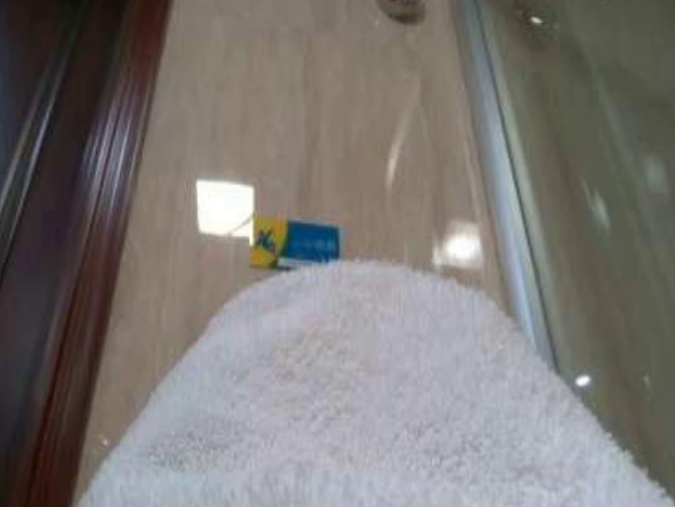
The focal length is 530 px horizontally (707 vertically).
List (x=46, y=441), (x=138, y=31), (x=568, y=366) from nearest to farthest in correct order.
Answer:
1. (x=46, y=441)
2. (x=568, y=366)
3. (x=138, y=31)

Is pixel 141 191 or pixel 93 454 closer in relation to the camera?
pixel 93 454

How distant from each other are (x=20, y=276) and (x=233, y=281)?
308 millimetres

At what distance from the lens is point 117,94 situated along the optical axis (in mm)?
710

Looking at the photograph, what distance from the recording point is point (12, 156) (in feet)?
2.51

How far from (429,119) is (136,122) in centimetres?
43.2

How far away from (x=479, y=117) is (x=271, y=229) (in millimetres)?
370

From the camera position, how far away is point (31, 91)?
0.83 meters

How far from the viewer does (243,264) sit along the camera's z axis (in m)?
0.64

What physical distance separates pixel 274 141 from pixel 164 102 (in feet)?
0.53

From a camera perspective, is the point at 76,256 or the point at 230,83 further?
the point at 230,83

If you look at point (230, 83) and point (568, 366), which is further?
point (230, 83)

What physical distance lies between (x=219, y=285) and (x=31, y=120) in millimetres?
432

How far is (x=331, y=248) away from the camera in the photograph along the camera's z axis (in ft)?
2.14

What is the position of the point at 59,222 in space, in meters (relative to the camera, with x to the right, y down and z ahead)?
(-0.397, -0.033, 0.723)

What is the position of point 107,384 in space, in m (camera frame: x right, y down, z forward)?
(-0.242, 0.103, 0.530)

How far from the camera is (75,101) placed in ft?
2.75

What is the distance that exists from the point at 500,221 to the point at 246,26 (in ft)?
1.50

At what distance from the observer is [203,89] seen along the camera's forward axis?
0.77 metres

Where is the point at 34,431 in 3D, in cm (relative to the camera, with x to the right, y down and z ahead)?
(-29.4, 12.9, 48.1)

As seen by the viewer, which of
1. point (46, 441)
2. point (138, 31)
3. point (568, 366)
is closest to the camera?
point (46, 441)

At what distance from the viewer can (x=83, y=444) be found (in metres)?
0.49

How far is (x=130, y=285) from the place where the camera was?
0.59 metres
